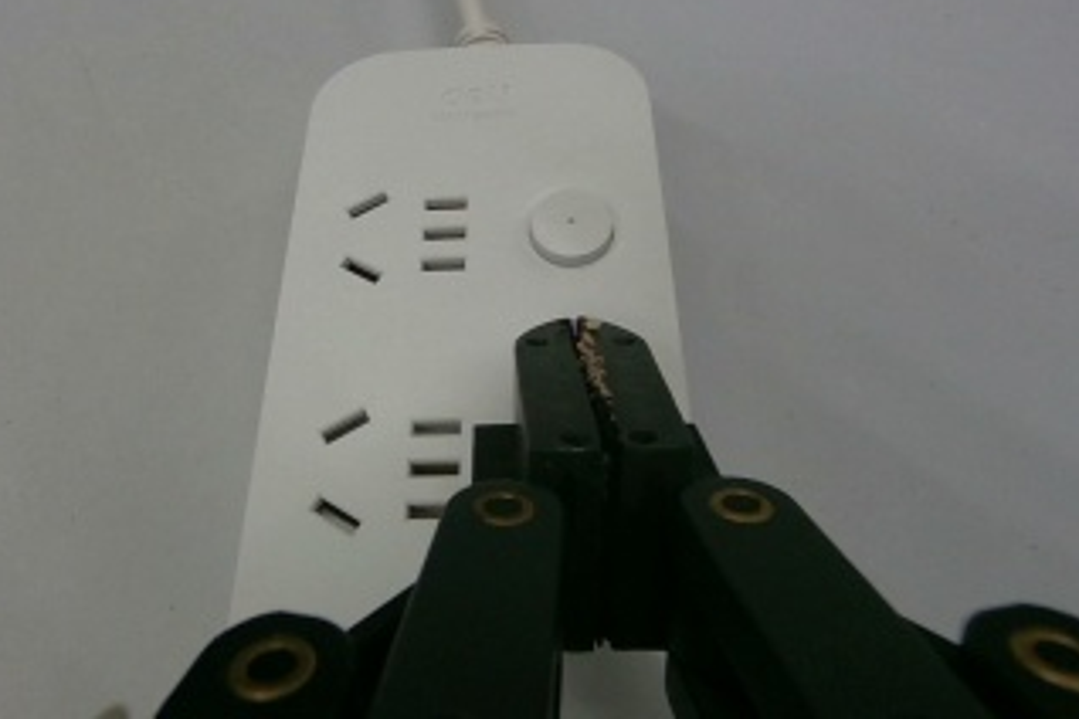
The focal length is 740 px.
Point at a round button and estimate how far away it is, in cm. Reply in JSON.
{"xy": [568, 225], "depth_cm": 12.3}
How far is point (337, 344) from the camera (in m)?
0.118
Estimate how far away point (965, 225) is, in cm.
15.5
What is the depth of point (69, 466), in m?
0.143
